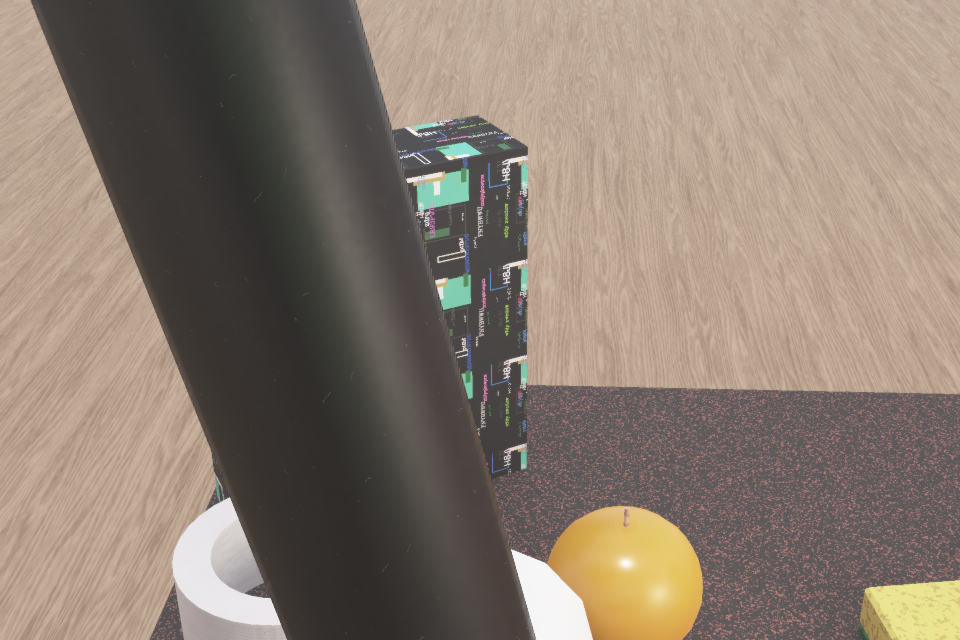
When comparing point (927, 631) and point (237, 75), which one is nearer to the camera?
point (237, 75)

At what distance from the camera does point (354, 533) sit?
32.4 centimetres

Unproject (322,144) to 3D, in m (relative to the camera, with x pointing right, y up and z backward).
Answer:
(-0.036, 0.040, -0.285)

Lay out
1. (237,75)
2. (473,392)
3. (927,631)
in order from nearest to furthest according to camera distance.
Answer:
(237,75)
(927,631)
(473,392)

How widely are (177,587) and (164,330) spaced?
0.305 metres

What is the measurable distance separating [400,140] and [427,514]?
37.1 cm

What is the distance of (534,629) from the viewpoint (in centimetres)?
40.2

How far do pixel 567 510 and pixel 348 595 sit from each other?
0.396 meters

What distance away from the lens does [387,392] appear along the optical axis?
31.3 centimetres

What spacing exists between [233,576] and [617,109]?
277.8 cm

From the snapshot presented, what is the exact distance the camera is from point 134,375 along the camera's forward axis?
208.3cm

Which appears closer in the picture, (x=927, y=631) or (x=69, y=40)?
(x=69, y=40)

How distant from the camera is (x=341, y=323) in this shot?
300 mm

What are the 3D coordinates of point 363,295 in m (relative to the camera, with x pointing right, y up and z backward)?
(-0.028, 0.006, -0.302)

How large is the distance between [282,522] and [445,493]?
0.044m

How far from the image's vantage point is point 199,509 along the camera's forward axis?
5.734 feet

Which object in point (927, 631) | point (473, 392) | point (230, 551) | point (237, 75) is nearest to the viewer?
point (237, 75)

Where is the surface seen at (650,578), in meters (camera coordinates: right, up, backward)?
(0.079, -0.119, -0.571)

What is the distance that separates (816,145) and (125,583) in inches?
81.07

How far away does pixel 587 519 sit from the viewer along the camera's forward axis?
1.977ft

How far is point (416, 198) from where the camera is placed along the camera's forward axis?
2.103 ft

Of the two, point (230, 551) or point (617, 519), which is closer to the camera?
point (617, 519)

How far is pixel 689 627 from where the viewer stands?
0.591 metres
